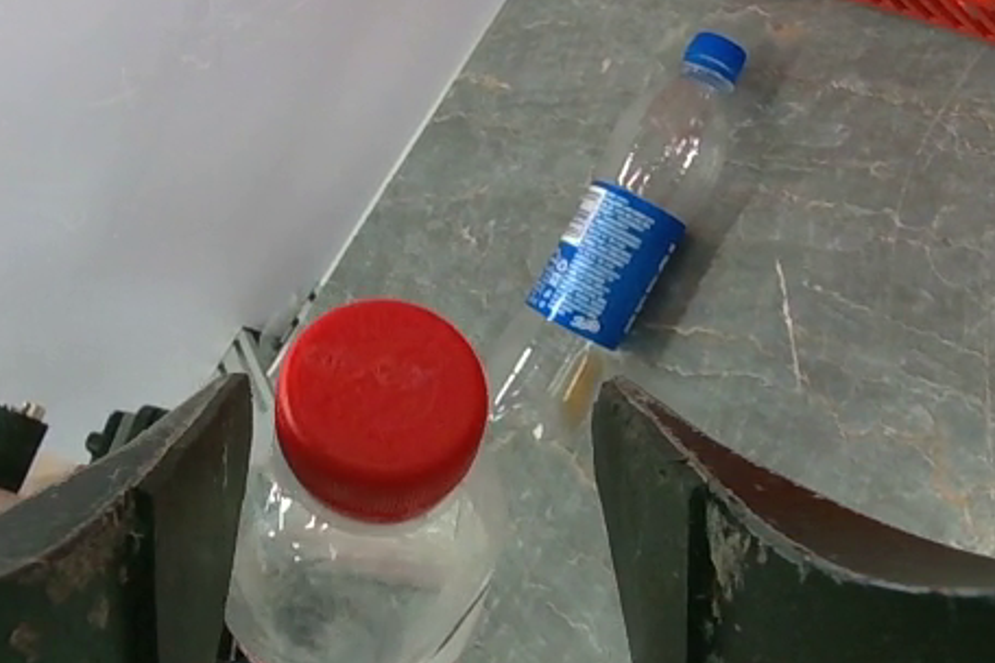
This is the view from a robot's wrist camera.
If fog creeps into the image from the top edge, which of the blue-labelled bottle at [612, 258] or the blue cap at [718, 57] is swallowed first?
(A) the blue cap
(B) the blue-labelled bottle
A
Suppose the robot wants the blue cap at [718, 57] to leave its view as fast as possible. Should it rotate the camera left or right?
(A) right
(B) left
B
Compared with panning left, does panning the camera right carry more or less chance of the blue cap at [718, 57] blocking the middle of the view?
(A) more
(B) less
A
